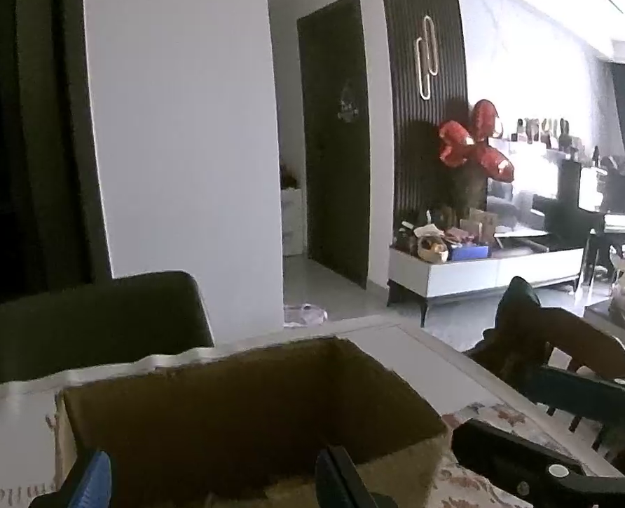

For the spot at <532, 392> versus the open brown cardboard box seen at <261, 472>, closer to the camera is the spot at <532, 392>.
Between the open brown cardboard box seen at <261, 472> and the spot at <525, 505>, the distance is 28 cm.
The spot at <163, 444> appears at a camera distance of 30 cm.
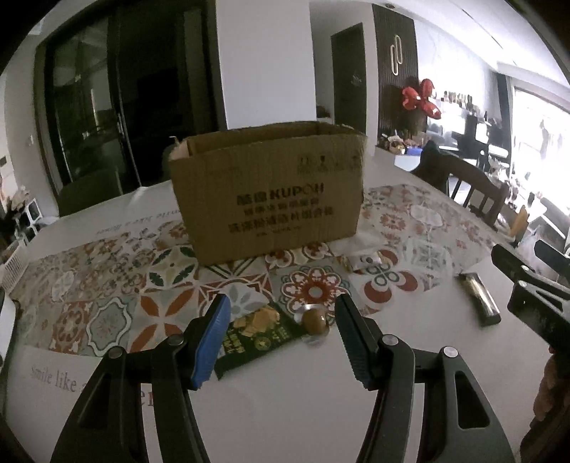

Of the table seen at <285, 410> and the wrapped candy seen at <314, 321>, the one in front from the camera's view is the table.
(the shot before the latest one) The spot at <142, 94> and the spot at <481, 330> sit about 219 cm from each other.
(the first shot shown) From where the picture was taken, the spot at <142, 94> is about 119 cm away.
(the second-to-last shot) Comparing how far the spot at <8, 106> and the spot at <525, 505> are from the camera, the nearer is the spot at <525, 505>.
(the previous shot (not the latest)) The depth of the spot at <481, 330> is 247 cm.
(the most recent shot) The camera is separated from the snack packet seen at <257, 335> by 19 cm.
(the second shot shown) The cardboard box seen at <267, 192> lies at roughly 24 cm from the camera.
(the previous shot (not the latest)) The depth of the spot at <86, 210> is 118 cm.
